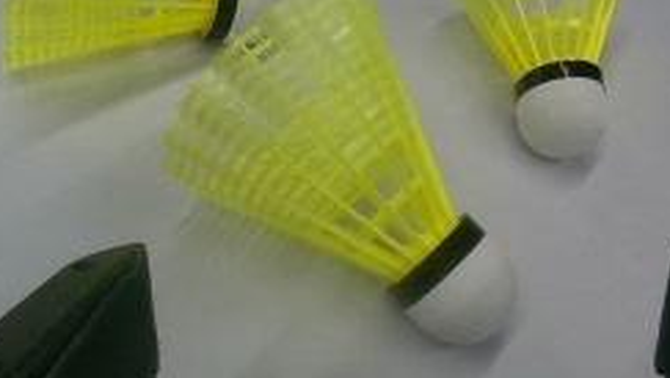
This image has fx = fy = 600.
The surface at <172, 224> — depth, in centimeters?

15.4 centimeters from the camera.

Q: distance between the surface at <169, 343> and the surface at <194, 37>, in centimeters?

About 11.2 centimeters, straight-line.

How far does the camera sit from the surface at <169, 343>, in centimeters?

Close to 13.3 centimeters.

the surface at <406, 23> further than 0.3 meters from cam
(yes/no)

No

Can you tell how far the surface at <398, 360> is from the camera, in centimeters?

The surface at <398, 360> sits about 13.8 centimeters away.

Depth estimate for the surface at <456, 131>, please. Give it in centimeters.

Its depth is about 19.3 centimeters.

